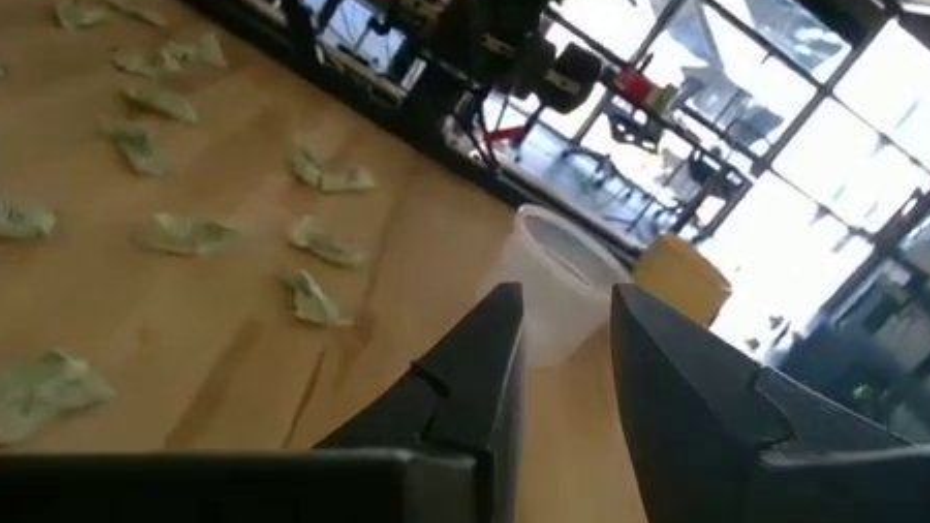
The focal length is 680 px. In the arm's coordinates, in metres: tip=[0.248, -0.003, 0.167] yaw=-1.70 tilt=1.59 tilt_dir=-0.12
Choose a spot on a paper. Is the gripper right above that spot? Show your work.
Paper: pixel (1, 404)
Going straight down, the gripper lands: below the image
Gap right in the image ~ -0.113 m
Gap up in the image ~ 0.103 m
Image right, in the arm's axes = (cos(yaw), sin(yaw)) = (cos(-1.70), sin(-1.70)) = (-0.129, -0.992)
Image up, in the arm's axes = (-sin(yaw), cos(yaw)) = (0.992, -0.129)
Move = gap right * image right + gap up * image up = -0.113 * (-0.129, -0.992) + 0.103 * (0.992, -0.129) = (0.117, 0.099) m
Target = tip + move = (0.248, -0.003) + (0.117, 0.099) = (0.365, 0.096) m
Distance to move = sqrt(0.117**2 + 0.099**2) = 0.153 m
Lined up (within 0.02 m)? 0.153 >= 0.02, so no
